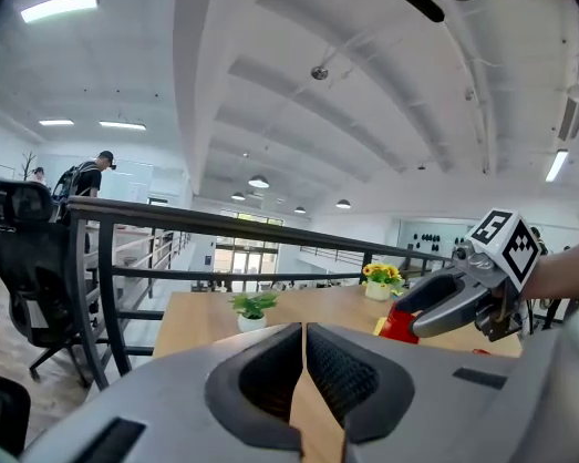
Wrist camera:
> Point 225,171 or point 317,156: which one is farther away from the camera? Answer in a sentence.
Point 225,171 is deeper.
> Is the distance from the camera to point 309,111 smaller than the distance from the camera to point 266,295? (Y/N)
N
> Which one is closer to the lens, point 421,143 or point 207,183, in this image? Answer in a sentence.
Point 421,143 is the nearer one.
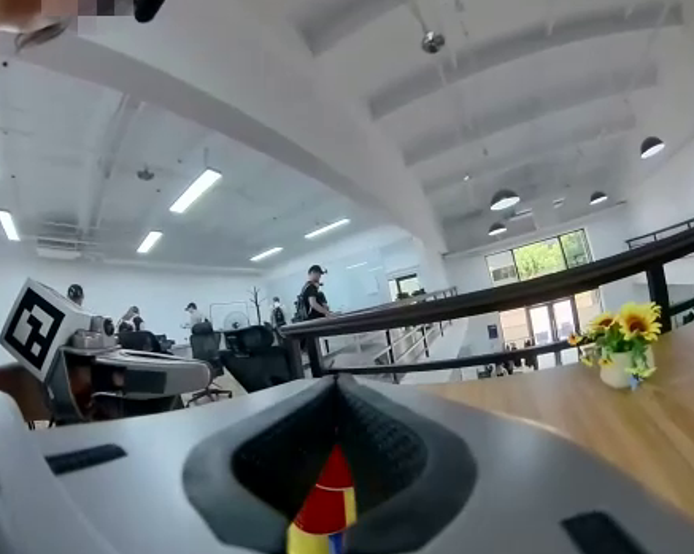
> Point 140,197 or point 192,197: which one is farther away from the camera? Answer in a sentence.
Point 140,197 is deeper.
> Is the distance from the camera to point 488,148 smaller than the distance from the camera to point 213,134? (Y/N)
N
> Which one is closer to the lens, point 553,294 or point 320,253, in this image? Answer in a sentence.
Point 553,294 is the nearer one.
